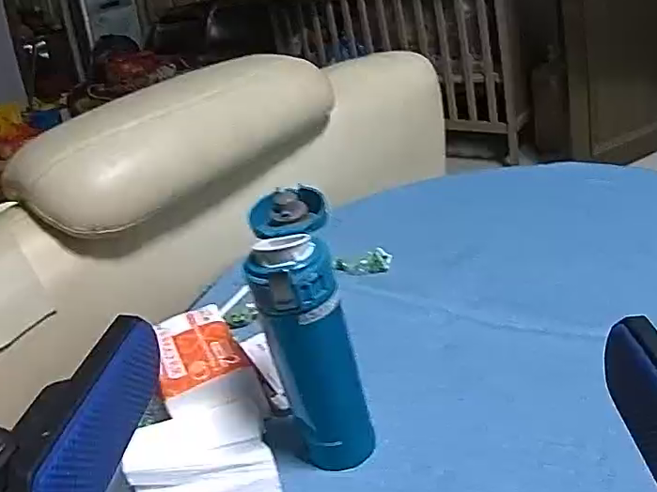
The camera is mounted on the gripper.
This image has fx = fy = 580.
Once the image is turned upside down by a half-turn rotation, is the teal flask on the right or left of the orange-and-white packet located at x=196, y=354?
left
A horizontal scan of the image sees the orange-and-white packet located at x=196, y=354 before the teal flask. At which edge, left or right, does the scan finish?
right
